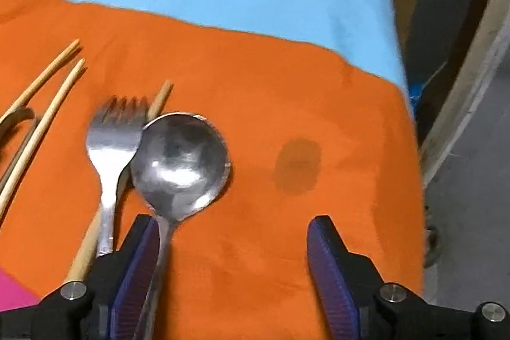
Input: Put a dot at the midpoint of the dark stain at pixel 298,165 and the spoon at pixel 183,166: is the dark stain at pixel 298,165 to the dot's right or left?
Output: right
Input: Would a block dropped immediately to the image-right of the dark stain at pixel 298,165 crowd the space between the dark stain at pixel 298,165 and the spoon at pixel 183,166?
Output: no
